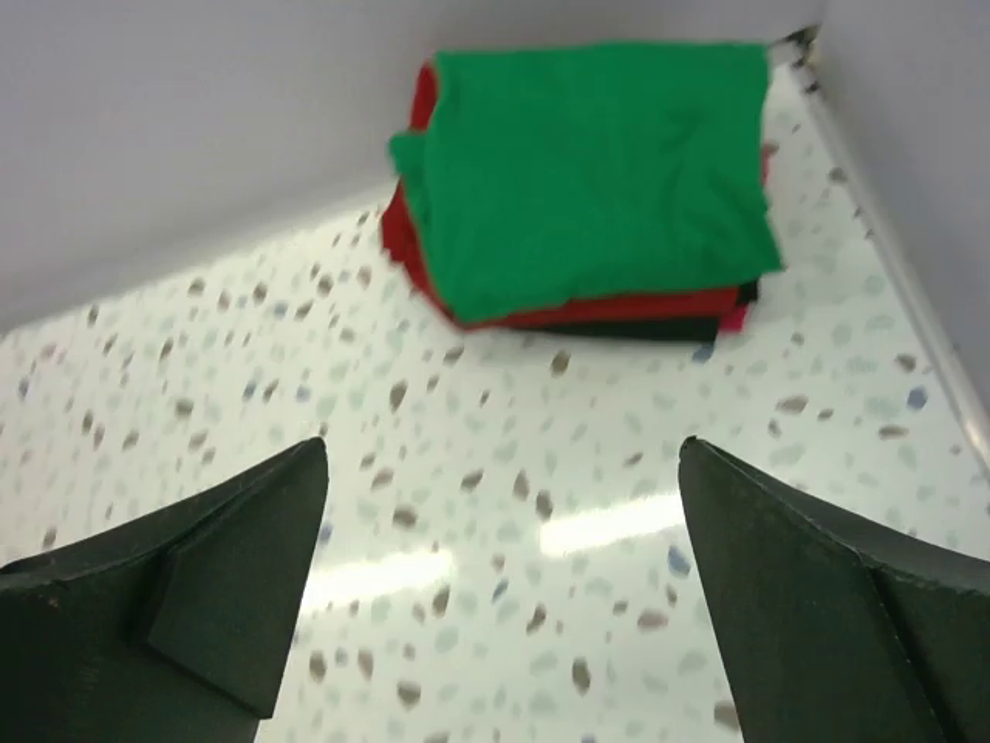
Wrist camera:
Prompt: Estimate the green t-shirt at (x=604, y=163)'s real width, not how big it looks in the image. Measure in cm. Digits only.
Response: 24.7

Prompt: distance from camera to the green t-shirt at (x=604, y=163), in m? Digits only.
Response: 0.398

